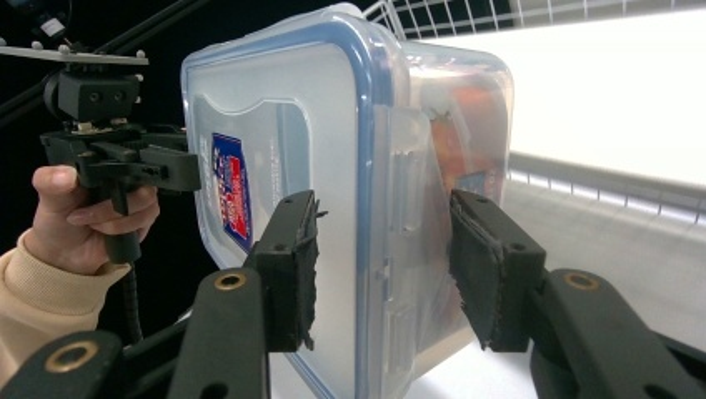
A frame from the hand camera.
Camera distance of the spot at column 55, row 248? 301 millimetres
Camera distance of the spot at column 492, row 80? 107 millimetres
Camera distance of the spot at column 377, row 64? 80 millimetres
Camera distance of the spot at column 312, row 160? 113 millimetres
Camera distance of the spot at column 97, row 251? 311 millimetres
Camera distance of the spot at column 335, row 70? 91 millimetres
